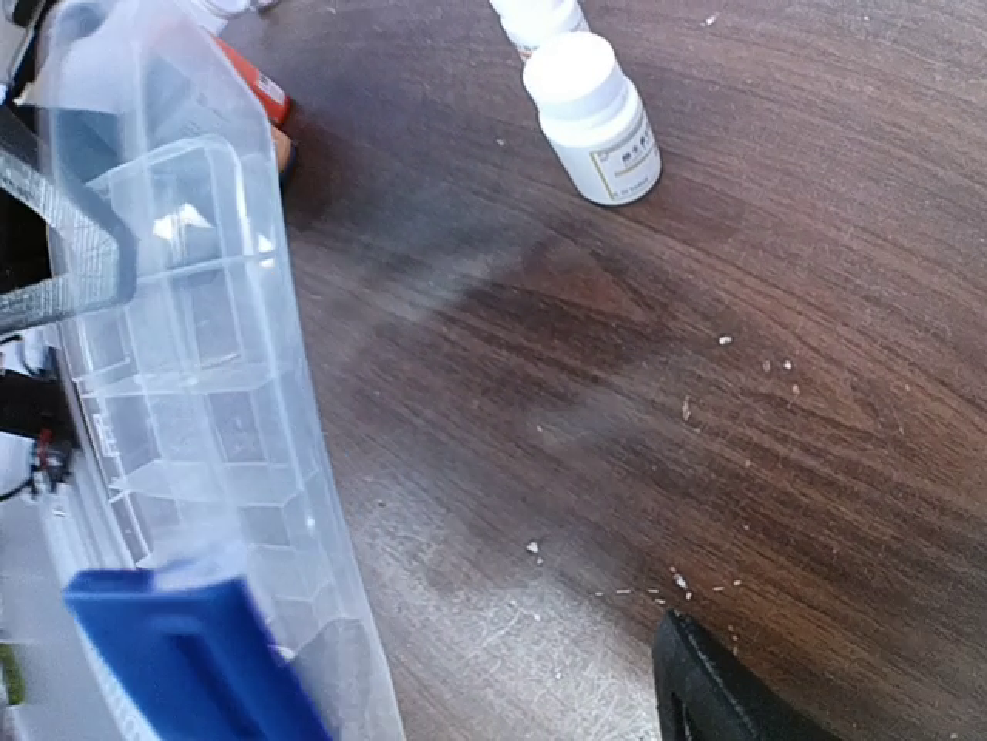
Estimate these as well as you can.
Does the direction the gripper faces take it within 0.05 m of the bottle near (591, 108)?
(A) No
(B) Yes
A
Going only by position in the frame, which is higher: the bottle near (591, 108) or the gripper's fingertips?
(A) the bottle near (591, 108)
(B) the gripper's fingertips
A
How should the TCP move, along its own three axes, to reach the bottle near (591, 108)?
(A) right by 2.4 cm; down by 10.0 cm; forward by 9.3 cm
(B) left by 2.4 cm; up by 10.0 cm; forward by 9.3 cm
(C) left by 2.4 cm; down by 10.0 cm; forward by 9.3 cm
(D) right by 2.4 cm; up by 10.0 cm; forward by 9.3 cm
D
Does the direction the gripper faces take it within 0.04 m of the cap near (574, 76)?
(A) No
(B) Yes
A
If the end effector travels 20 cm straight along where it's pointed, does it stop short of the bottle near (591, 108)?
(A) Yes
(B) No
B
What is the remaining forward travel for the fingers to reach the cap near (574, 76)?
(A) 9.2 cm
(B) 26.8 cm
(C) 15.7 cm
A
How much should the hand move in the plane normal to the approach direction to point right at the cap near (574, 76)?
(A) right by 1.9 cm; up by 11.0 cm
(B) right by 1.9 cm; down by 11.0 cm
A
